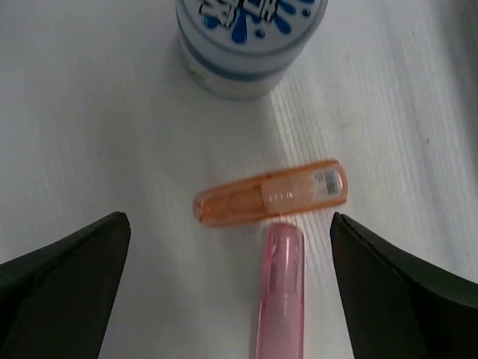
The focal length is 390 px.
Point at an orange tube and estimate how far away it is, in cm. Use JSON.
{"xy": [270, 194], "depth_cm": 21.2}
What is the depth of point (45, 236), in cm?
21.0
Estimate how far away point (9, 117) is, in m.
0.210
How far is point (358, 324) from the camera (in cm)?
11.7
